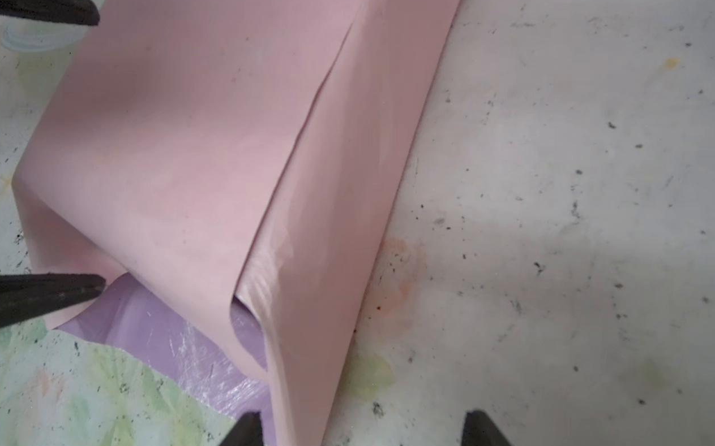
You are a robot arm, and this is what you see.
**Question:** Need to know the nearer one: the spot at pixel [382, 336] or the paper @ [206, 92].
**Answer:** the paper @ [206, 92]

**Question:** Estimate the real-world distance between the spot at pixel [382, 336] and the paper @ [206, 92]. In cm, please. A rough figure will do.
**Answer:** 11cm

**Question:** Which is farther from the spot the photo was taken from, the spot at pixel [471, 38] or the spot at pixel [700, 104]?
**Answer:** the spot at pixel [471, 38]

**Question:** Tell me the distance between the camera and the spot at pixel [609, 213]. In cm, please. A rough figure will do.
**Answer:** 15cm

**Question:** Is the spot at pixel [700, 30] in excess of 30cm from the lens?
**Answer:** no

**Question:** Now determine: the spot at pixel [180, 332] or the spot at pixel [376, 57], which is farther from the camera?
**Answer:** the spot at pixel [180, 332]

